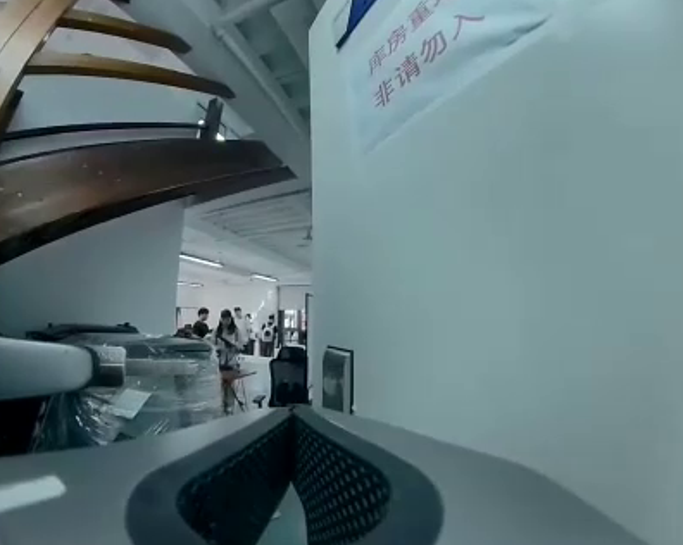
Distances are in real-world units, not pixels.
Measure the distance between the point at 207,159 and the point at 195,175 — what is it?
0.135 metres

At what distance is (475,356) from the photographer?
0.209 meters

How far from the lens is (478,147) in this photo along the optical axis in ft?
0.720

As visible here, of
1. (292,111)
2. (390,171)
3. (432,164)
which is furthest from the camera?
(292,111)

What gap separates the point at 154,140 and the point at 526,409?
1225mm

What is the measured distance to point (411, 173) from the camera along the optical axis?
0.955 feet

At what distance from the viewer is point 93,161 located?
1.841 feet

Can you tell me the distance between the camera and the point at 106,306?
1.511 meters

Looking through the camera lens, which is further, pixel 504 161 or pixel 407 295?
pixel 407 295

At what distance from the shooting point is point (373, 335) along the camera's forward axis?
1.068 ft

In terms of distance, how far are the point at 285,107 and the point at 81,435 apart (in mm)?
1763

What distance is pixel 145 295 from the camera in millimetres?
1896

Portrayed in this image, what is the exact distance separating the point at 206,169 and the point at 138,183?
1.235ft

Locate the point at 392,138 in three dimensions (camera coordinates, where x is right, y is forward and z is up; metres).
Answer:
(0.069, 0.320, 0.171)

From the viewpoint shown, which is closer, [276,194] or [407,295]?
[407,295]

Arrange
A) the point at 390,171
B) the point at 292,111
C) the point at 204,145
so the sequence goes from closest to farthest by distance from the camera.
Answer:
the point at 390,171 < the point at 204,145 < the point at 292,111

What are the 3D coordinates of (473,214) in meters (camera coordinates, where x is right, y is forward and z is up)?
(0.118, 0.225, 0.051)

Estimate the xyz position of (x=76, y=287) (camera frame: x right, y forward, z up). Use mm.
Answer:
(-1881, 1293, -82)

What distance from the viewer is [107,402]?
0.546 meters

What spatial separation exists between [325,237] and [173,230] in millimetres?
2501

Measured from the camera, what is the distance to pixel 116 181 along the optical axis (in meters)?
0.636

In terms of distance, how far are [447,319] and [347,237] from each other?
0.204 metres

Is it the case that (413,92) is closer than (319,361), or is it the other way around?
(413,92)
